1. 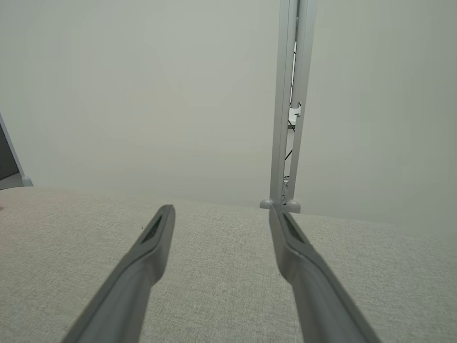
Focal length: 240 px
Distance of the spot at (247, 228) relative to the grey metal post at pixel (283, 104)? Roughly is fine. 37 cm
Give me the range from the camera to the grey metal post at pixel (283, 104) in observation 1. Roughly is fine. 57 cm
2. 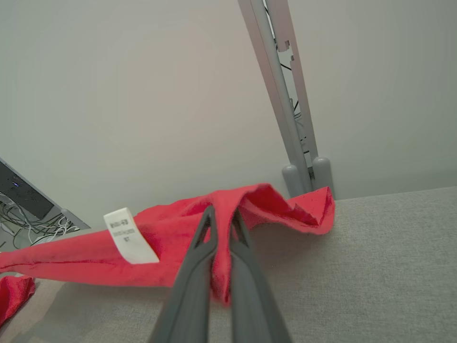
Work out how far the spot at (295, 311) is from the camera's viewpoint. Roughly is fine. 21 cm
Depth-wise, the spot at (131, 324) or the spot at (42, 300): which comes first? the spot at (131, 324)
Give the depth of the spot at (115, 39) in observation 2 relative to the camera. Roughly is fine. 38 cm
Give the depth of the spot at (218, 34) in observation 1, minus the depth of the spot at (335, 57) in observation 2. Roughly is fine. 20 cm
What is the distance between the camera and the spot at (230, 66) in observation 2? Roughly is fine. 38 cm
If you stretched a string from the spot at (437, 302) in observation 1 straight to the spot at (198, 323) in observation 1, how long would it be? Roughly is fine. 21 cm
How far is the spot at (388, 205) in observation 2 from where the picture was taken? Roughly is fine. 27 cm
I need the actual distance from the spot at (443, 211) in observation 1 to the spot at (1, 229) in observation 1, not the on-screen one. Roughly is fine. 87 cm
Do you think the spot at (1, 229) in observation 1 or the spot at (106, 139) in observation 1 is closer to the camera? the spot at (1, 229) in observation 1
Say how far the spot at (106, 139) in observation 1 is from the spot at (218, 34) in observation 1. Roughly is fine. 45 cm
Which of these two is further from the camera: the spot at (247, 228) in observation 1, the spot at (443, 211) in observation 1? the spot at (443, 211) in observation 1
